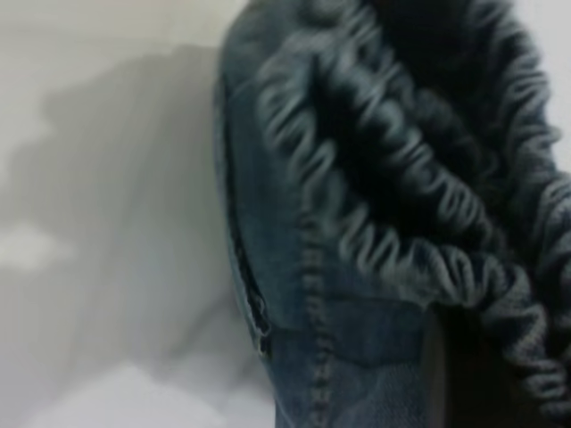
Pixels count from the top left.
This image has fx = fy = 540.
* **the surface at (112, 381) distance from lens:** 303mm.
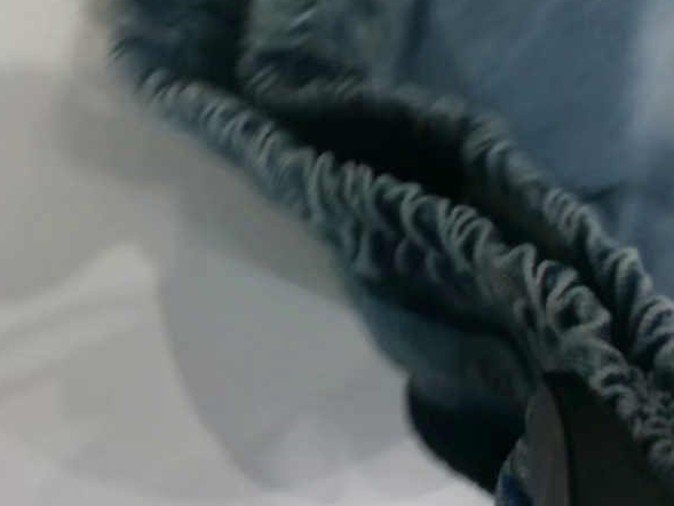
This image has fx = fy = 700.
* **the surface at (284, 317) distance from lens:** 264mm.
